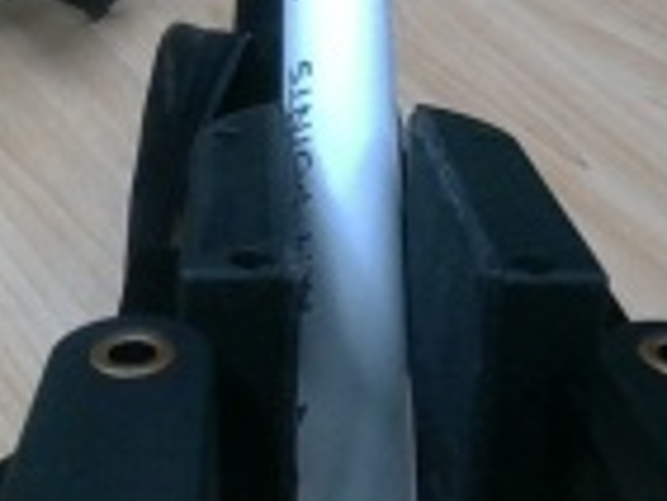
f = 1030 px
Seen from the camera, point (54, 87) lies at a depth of 36 centimetres.
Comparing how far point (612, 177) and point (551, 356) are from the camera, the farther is point (612, 177).
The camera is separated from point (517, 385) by 8 centimetres.
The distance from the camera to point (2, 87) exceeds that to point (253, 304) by 28 centimetres.
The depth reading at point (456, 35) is 40 centimetres.
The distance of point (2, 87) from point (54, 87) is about 2 centimetres.
